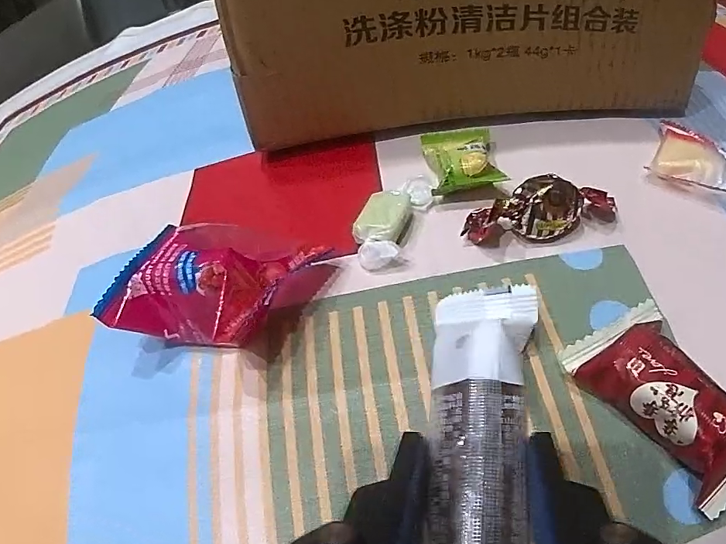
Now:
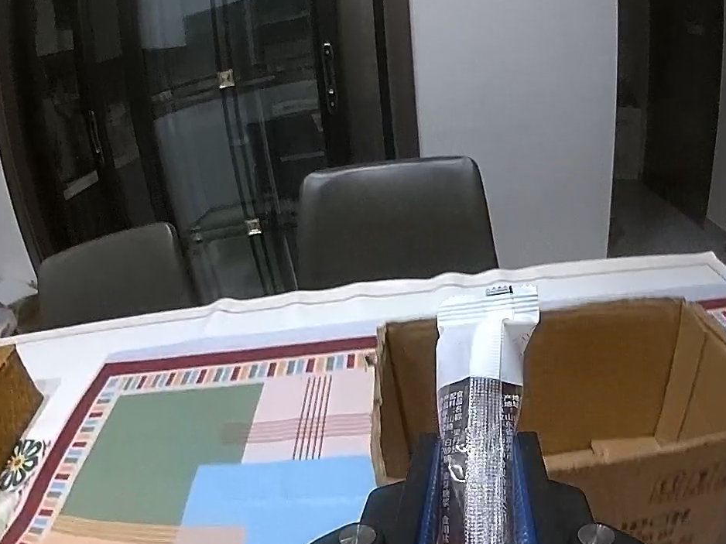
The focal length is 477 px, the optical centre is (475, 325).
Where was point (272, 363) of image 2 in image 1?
[163, 45]
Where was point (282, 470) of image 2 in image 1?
[149, 99]
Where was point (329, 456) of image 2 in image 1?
[202, 73]
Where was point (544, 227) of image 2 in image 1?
out of view
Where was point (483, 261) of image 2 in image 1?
out of view
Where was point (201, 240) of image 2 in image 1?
hidden
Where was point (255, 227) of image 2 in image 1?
hidden
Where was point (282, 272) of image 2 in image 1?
hidden
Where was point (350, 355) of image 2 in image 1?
hidden
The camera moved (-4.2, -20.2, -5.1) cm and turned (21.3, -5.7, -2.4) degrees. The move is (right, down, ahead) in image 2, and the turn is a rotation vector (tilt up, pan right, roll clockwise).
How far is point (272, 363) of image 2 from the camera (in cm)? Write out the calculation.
Same point in image 1: (163, 45)
Lens distortion: too large to triangulate
Depth ≈ 53.9 cm
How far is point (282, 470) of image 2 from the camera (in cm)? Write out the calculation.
Same point in image 1: (149, 99)
Lens distortion: too large to triangulate
Depth ≈ 39.9 cm
